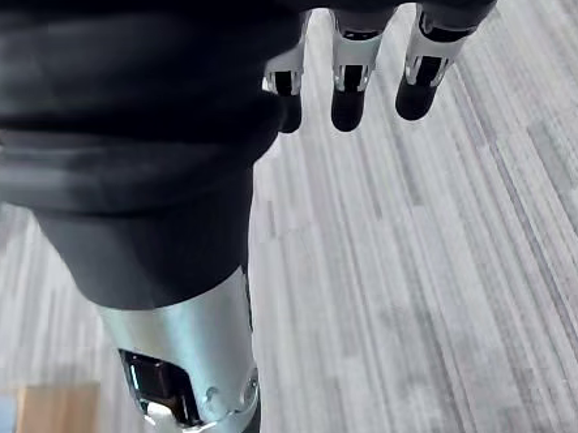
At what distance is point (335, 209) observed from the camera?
0.794 m

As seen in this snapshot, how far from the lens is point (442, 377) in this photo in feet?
1.959

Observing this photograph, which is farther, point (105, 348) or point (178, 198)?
point (105, 348)

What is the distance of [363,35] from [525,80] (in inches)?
23.98

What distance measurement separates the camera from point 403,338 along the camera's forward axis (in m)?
0.648

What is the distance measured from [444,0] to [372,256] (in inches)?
26.66

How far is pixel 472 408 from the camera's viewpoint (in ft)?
1.846

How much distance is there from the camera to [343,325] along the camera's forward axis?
28.60 inches

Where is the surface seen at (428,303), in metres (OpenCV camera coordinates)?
(0.222, 0.138, 0.635)

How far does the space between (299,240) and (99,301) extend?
0.776 m

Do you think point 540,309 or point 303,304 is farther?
point 303,304

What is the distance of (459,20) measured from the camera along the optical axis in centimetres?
9.0

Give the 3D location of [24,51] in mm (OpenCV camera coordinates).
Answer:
(-27, -17, 41)

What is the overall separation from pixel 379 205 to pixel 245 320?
67.8cm

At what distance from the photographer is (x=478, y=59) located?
670mm

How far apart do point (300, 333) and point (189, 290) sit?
0.756m

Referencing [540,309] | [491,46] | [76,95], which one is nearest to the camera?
[76,95]

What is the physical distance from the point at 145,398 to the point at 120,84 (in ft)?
0.240

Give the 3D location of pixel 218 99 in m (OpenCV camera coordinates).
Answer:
(-0.009, -0.015, 0.050)

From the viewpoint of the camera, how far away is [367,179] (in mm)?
763

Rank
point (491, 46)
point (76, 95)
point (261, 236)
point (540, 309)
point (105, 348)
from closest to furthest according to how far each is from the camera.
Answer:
point (76, 95) < point (540, 309) < point (491, 46) < point (261, 236) < point (105, 348)

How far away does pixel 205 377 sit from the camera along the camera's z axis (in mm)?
80

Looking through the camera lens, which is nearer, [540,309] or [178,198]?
[178,198]
